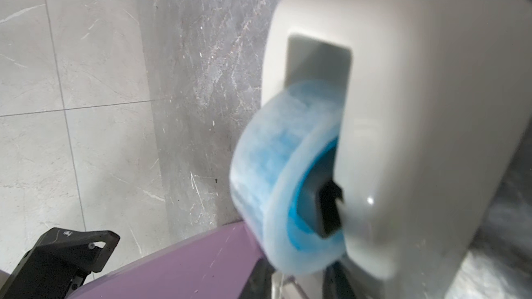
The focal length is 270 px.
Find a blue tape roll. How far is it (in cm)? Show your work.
Pixel: (275, 158)
Opposite edges: (287, 88), (287, 274)
Apparent size = 274 − 88 = 186 px
True size ≈ 4.4 cm
Depth = focal length × true size ÷ apparent size = 270 × 4.4 ÷ 186 = 6.4 cm
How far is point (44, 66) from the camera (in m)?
0.624
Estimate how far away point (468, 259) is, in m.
0.088
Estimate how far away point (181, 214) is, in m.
0.517
